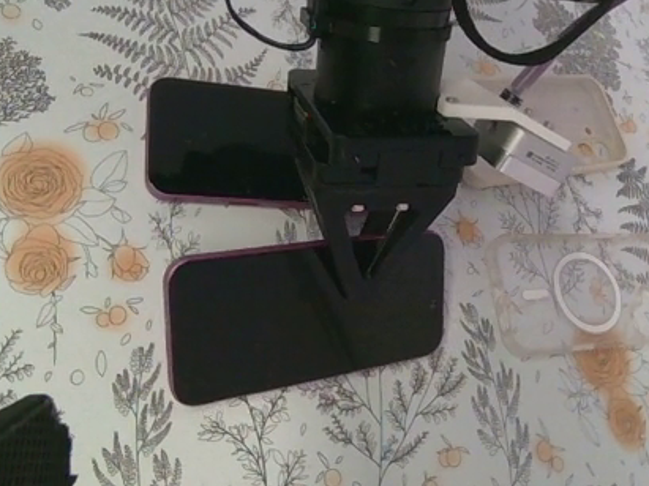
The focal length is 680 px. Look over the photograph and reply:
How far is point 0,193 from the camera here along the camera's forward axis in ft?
1.09

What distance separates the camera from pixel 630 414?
0.42 metres

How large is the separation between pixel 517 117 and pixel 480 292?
131 millimetres

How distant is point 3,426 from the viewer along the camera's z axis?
88 millimetres

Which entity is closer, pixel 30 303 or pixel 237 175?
pixel 30 303

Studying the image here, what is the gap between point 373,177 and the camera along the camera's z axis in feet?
0.94

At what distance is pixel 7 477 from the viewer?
0.09 metres

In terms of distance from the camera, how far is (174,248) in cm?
35.4

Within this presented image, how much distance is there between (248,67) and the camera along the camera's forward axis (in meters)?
0.40

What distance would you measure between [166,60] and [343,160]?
0.17 meters

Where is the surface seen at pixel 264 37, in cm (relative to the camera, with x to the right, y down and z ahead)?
(-3.6, -12.6, 41.2)

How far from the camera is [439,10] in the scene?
270mm

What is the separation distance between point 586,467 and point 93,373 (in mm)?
279

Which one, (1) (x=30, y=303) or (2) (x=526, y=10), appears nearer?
(1) (x=30, y=303)

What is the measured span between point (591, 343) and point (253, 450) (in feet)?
0.73

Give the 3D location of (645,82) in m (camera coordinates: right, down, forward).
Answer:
(0.267, -0.133, 0.532)

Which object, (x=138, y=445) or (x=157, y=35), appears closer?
(x=138, y=445)
